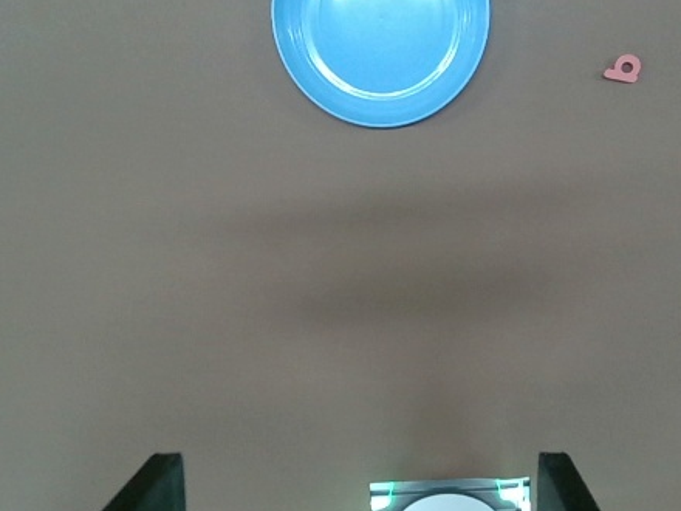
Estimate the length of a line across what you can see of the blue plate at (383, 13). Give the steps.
True size ≈ 19.9 cm
Edge pixels: (271, 12), (491, 12)
Apparent size = 491 - 271 = 220 px
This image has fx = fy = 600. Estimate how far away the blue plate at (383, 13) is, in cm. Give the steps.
Distance = focal length × true size / apparent size = 600 × 19.9 / 220 = 54.3 cm
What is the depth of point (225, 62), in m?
0.58
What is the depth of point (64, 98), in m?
0.59
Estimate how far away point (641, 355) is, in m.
0.67
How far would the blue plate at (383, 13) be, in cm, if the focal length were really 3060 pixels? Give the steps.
Distance = focal length × true size / apparent size = 3060 × 19.9 / 220 = 276.8 cm
